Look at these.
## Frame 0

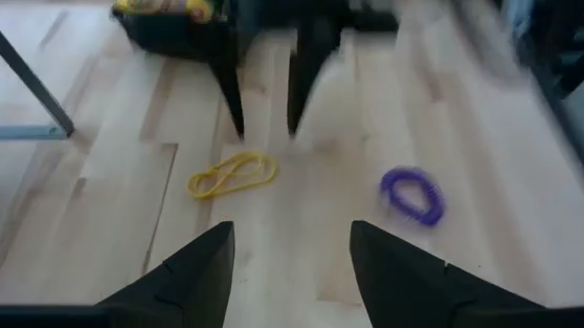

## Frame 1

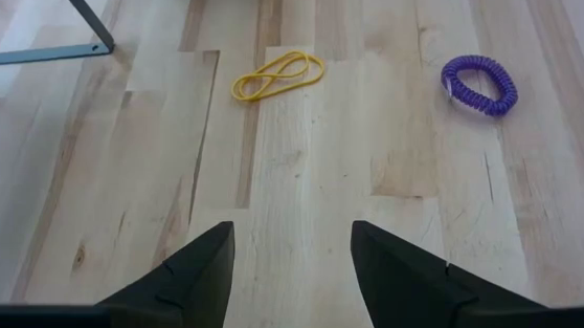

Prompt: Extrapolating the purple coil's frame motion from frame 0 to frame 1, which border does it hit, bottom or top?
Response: top

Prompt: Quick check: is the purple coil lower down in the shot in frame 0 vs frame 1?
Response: yes

